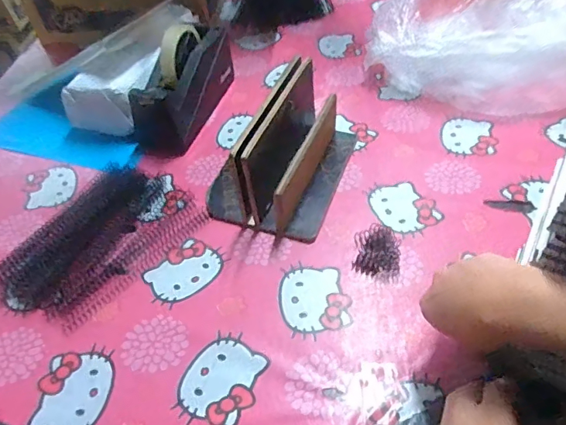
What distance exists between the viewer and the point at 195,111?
701 mm

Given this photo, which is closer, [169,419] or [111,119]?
[169,419]

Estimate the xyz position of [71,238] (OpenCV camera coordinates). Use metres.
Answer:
(-0.257, 0.032, 0.573)

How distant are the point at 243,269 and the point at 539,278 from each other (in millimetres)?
311

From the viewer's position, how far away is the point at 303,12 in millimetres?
938

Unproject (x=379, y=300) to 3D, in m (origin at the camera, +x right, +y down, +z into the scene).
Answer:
(0.102, 0.092, 0.496)

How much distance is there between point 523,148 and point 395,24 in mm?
277

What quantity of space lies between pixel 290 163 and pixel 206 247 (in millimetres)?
142

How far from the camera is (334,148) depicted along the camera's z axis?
657mm

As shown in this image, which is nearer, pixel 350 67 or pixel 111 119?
pixel 111 119

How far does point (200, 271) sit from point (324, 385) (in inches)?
7.54

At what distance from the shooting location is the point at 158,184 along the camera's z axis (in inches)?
25.09

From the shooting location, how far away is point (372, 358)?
454mm

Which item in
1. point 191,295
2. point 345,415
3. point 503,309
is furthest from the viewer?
point 191,295

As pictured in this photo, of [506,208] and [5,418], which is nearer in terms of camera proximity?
[5,418]

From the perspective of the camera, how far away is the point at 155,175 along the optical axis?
2.107 feet

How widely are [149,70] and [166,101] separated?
3.36 inches

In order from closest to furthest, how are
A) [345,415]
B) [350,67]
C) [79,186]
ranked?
[345,415], [79,186], [350,67]

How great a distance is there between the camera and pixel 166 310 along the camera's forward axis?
20.23 inches

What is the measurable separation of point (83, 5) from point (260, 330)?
71.1 cm

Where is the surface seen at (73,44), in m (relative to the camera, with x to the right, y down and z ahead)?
(-0.421, -0.338, 0.952)

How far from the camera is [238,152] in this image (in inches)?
19.89

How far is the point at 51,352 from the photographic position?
49.2 centimetres
